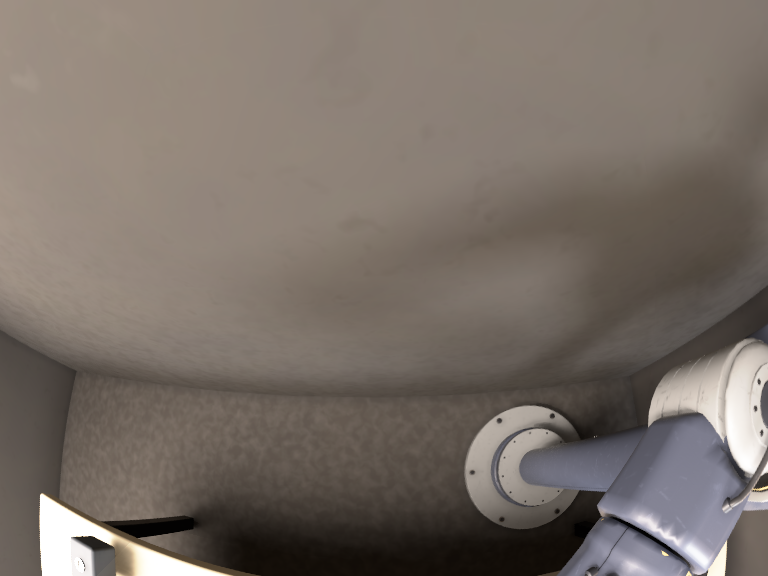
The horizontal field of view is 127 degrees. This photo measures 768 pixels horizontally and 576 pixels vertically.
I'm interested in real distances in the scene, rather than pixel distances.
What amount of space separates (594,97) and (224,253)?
53.0cm

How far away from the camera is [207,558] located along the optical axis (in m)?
1.09

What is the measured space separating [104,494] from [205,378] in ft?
3.57

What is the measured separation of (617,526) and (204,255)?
1.979 feet

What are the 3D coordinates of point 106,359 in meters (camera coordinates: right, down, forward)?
(-1.242, 0.320, 1.176)

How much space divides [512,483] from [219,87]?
141.4cm

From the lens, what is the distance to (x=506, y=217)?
428 millimetres

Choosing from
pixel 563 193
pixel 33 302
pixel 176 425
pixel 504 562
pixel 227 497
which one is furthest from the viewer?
pixel 176 425

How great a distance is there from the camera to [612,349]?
96.3 centimetres

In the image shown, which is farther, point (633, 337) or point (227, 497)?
point (227, 497)

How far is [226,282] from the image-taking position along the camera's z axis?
578mm

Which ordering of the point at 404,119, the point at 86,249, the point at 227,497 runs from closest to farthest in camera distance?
the point at 404,119
the point at 86,249
the point at 227,497

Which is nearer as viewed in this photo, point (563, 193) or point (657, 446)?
point (657, 446)

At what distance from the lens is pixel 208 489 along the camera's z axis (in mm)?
1264

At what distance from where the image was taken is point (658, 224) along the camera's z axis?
1.362 feet

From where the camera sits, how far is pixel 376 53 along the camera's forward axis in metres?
0.24

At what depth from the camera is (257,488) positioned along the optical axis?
1.27 meters

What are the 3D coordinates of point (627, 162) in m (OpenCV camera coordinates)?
(0.291, -0.150, 0.323)

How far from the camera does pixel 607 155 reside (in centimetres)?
31.9

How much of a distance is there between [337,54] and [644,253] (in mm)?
568

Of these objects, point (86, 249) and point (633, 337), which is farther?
point (633, 337)

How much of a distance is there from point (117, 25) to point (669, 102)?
54.3 centimetres

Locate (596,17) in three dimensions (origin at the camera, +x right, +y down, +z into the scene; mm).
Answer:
(177, -226, 187)
